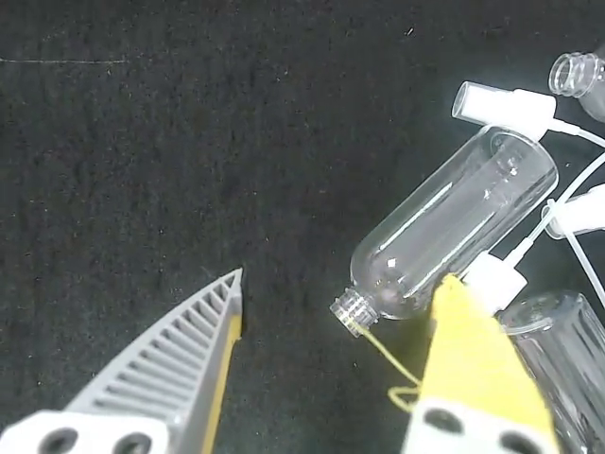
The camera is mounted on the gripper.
depth at point x=43, y=14 (cm) = 23.1
point x=596, y=126 distance from viewpoint (cm) = 21.5
point x=301, y=195 camera depth (cm) = 21.7
closest between point x=450, y=222 and point x=553, y=145 = point x=450, y=222
